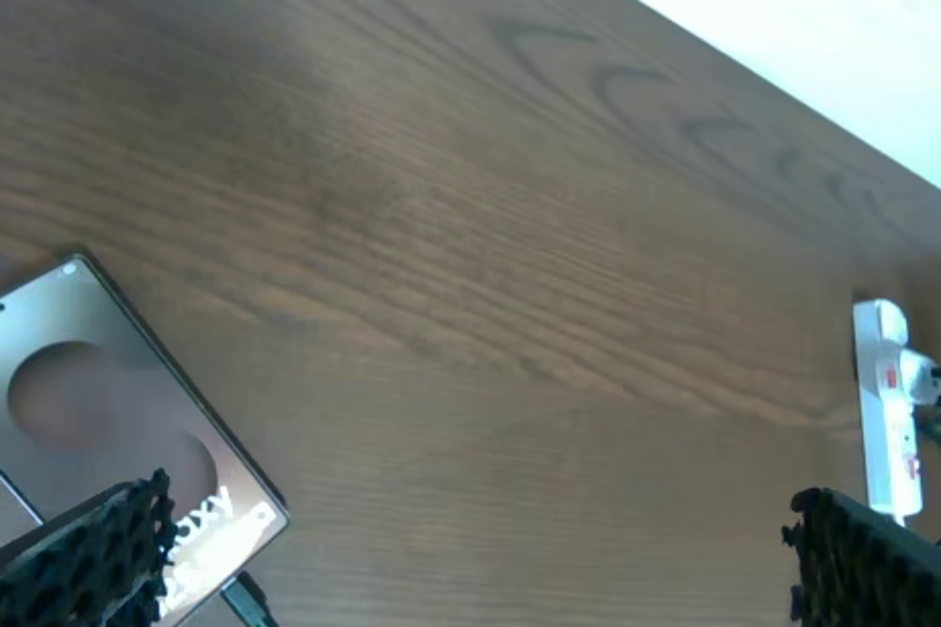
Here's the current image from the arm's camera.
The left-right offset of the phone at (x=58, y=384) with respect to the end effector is 19.0 centimeters to the left.
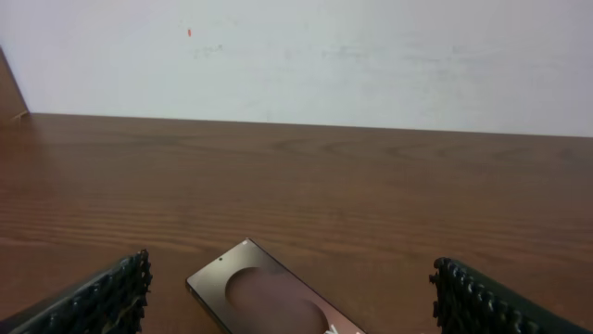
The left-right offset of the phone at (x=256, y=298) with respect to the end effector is 3.7 centimeters to the left.
